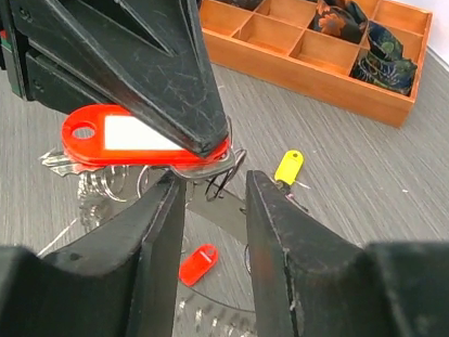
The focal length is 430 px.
I need to move sideways to line up with the yellow tag at <287, 167>, and the move is eight centimetres right.
Only counting the approach direction, the yellow tag at <287, 167> is forward of the fingertip plane by twenty centimetres.
